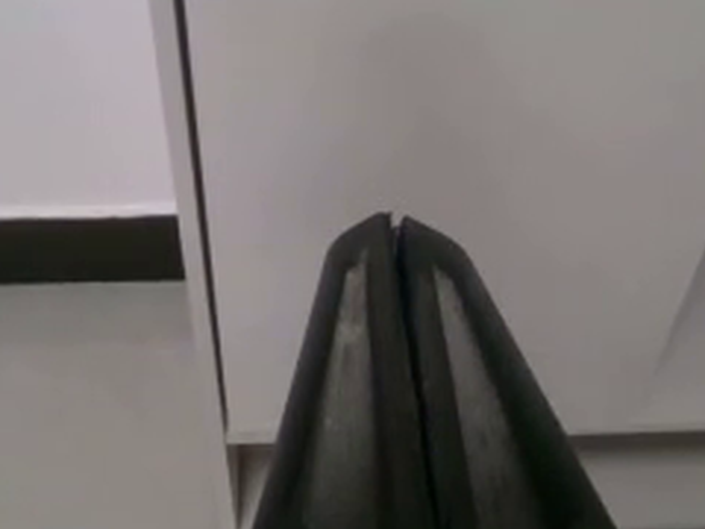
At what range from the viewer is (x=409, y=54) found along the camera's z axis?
0.987 ft

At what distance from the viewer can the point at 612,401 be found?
1.447ft

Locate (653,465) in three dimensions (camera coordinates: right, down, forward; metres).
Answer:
(0.176, 0.119, 0.563)

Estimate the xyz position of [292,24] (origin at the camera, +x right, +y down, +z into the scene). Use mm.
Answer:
(-19, -72, 289)

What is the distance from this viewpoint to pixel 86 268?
63.3 centimetres

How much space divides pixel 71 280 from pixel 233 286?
1.012ft

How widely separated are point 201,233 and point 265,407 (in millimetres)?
109

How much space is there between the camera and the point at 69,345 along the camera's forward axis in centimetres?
60.7

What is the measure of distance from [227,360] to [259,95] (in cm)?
13.3

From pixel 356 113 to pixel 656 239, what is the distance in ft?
0.437

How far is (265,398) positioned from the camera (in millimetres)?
416

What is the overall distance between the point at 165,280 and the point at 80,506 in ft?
0.556

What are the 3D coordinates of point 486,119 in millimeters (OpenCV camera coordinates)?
(44, -48, 321)

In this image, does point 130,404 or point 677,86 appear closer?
point 677,86

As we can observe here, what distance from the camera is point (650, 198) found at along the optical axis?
35.3cm

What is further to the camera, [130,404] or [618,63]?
[130,404]

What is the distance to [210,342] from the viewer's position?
387 mm

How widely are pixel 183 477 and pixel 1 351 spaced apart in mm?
153

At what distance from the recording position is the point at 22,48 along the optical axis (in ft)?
1.752

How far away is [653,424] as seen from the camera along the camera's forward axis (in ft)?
1.524

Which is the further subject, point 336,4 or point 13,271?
point 13,271
